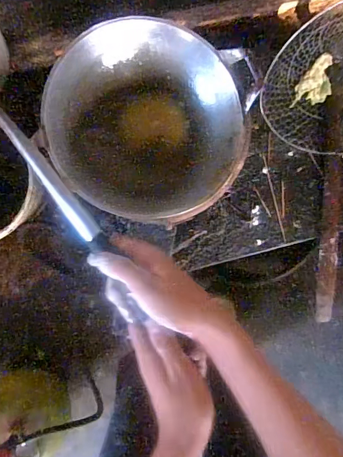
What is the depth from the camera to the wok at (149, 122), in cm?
60.9
